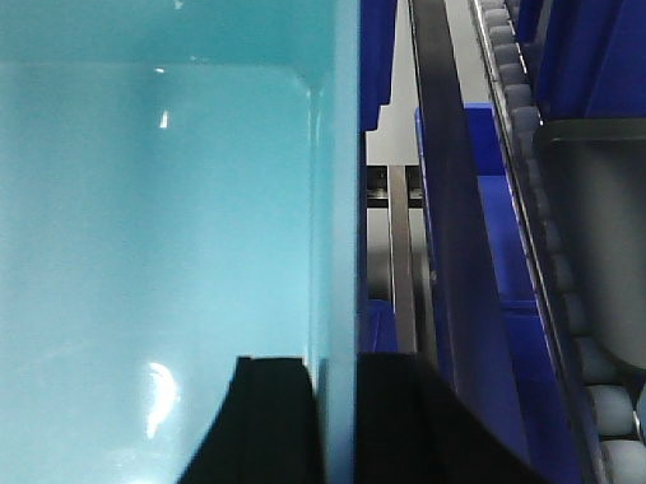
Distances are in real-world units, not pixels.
Question: Judging from the image, how far is the point at 450,422 from the point at 489,4?
Answer: The distance of the point at 450,422 from the point at 489,4 is about 742 millimeters.

Question: distance from camera to the point at 531,184?
Answer: The scene depth at the point at 531,184 is 495 millimeters.

Question: Distance of the point at 177,256 from the lens?
Answer: The range from the camera to the point at 177,256 is 189 millimeters.

Question: What distance is the point at 627,263 from the camera at?
Answer: The point at 627,263 appears at a camera distance of 441 millimeters.

Question: Depth of the point at 450,422 from the viewer?
Answer: Relative to the camera, the point at 450,422 sits at a depth of 91 millimeters.

Question: Depth of the point at 424,417 from the viewer?
Answer: In this image, the depth of the point at 424,417 is roughly 93 millimeters.

Question: What's the depth to the point at 503,335?
Answer: The z-distance from the camera to the point at 503,335 is 406 millimeters.

